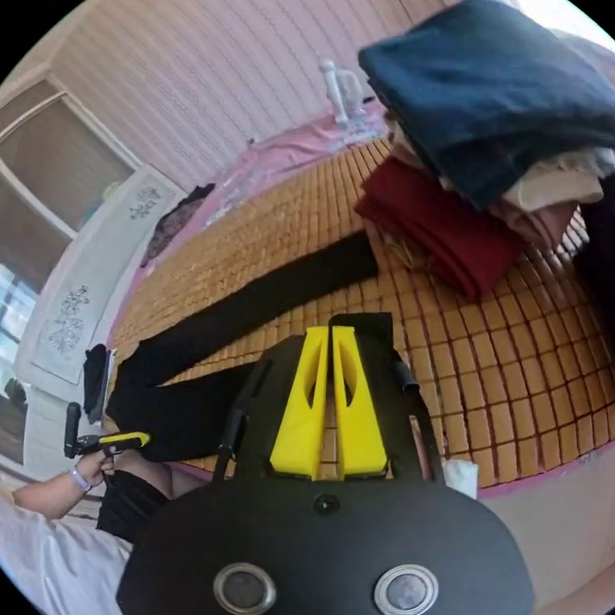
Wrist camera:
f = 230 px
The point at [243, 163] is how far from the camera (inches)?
Roughly 58.8 inches.
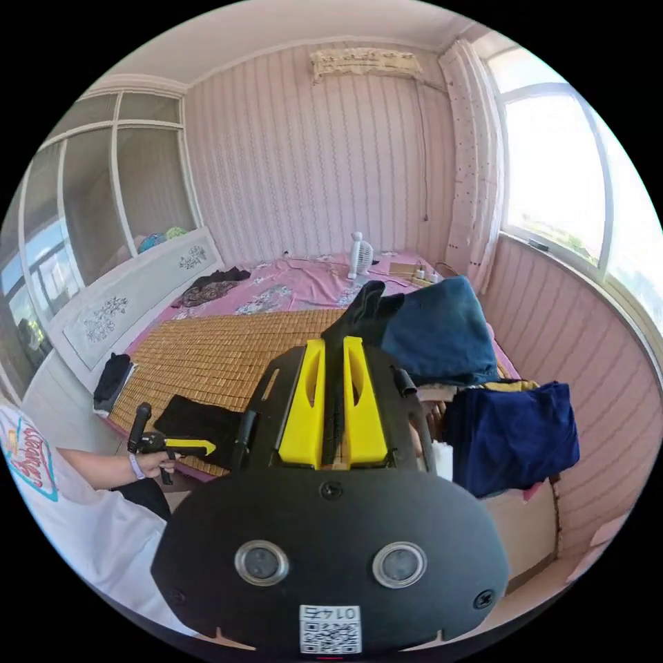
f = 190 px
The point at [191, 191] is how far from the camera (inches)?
Roughly 62.2 inches.
